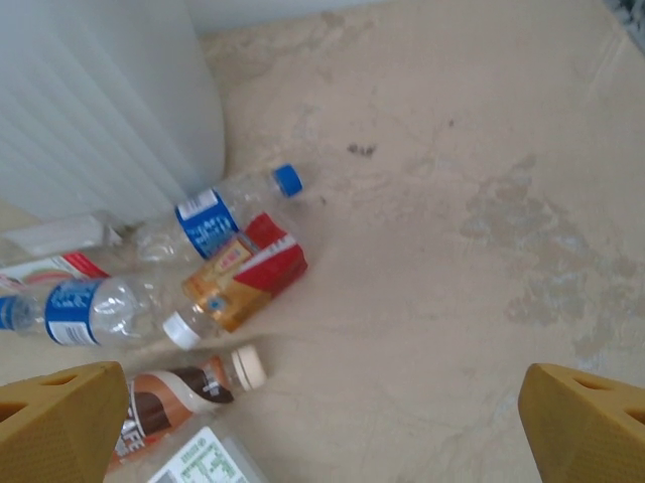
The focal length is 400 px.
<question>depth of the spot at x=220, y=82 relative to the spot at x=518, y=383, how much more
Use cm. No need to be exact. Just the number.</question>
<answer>23</answer>
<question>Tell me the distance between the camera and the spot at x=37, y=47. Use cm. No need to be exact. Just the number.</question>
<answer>23</answer>
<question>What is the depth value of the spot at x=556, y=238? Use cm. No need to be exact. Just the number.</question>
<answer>34</answer>
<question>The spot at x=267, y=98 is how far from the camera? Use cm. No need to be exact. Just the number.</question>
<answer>49</answer>
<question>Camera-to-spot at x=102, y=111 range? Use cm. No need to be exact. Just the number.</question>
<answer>27</answer>
